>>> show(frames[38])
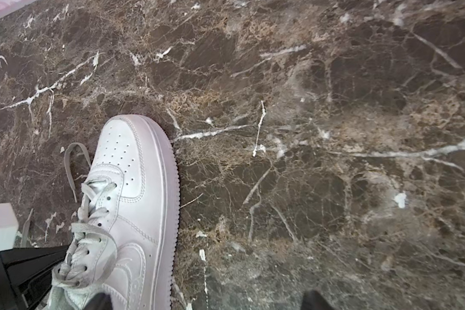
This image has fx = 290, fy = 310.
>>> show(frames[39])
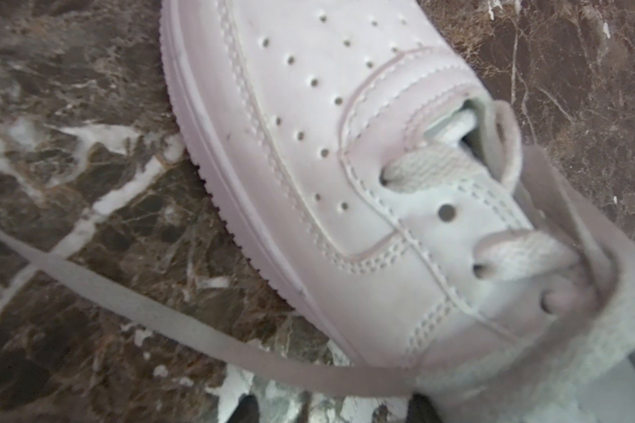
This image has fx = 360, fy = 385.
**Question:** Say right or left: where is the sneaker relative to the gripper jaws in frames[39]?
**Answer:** Right.

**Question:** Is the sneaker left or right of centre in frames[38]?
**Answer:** Left.

